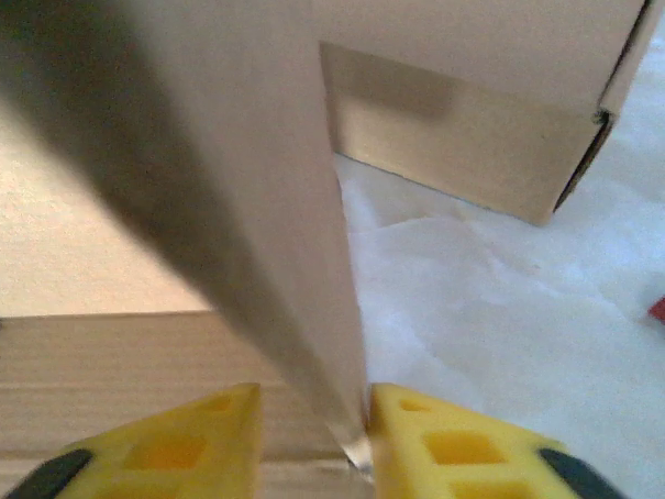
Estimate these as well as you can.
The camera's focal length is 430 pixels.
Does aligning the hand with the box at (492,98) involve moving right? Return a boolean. true
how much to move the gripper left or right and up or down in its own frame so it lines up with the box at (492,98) Right by 5.3 cm, up by 5.5 cm.
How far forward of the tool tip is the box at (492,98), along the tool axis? 6.5 cm.
